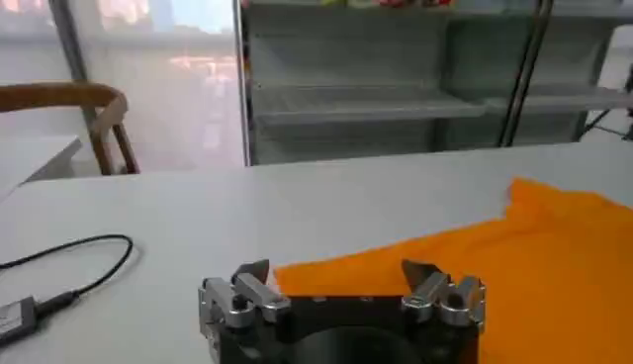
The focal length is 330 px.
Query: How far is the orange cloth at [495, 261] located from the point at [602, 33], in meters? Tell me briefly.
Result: 1.96 m
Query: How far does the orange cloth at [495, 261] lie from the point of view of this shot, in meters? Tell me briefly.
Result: Somewhere near 0.35 m.
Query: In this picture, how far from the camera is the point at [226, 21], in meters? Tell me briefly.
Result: Estimated at 1.42 m.
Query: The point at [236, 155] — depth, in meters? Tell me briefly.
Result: 1.68 m from the camera.
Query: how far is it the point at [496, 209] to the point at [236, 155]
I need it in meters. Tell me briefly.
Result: It's about 1.41 m.
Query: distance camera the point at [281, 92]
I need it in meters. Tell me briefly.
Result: Roughly 1.34 m from the viewpoint.
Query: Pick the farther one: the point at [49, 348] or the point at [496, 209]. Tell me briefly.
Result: The point at [496, 209] is the more distant one.
